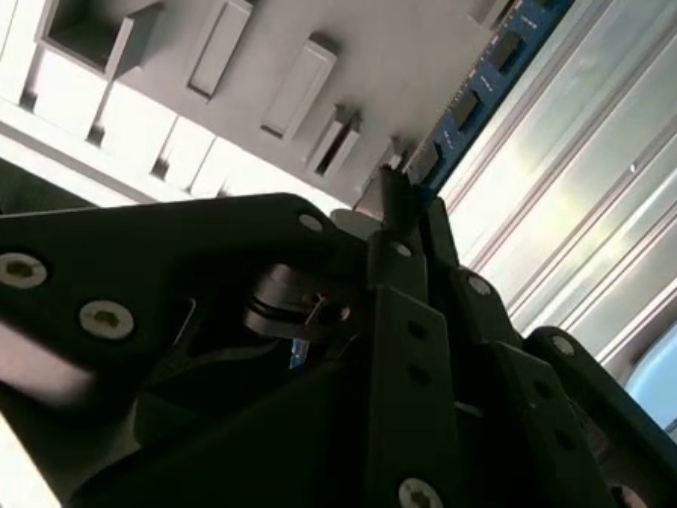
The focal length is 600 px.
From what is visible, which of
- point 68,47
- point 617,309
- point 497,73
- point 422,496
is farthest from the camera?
point 617,309

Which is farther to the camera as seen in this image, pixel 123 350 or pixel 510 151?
pixel 510 151

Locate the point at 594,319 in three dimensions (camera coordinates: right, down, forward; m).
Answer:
(0.171, 0.044, 0.392)

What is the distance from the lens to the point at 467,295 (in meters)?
0.13

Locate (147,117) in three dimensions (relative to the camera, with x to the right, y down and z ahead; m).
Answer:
(-0.107, -0.077, 0.339)

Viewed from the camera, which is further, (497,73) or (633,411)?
(497,73)

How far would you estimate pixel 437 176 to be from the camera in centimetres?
15.7

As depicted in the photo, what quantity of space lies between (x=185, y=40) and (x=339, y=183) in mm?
111

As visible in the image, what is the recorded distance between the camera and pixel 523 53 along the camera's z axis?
14.3cm

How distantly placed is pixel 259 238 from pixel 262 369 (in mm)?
23

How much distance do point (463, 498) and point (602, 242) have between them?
330 millimetres

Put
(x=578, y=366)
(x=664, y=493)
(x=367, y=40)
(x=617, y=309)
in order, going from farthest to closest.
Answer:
(x=617, y=309), (x=367, y=40), (x=578, y=366), (x=664, y=493)

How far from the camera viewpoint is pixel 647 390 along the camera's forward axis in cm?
37.4

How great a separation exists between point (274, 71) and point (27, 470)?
0.895 ft

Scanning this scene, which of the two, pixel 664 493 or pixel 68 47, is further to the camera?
pixel 68 47

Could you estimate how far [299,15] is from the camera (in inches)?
11.80

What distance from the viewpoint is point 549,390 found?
9.6 cm

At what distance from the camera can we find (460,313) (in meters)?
0.12

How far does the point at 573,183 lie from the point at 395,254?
0.838ft

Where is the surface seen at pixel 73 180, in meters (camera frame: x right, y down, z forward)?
(-0.156, -0.043, 0.359)

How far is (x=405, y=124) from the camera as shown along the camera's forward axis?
32.6 centimetres

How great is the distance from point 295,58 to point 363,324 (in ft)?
0.76

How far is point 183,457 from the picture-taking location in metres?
0.07
